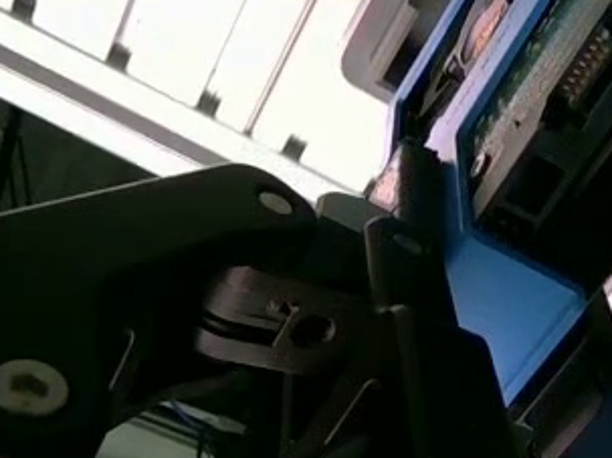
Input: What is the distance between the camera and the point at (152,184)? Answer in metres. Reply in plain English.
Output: From the lens, the point at (152,184) is about 0.106 m away.
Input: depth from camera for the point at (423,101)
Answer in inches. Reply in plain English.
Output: The point at (423,101) is at a depth of 8.9 in.
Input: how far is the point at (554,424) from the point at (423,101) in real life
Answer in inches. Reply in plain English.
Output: The vector from the point at (423,101) to the point at (554,424) has a length of 4.9 in.
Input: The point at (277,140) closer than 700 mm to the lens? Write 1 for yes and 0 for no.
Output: 1
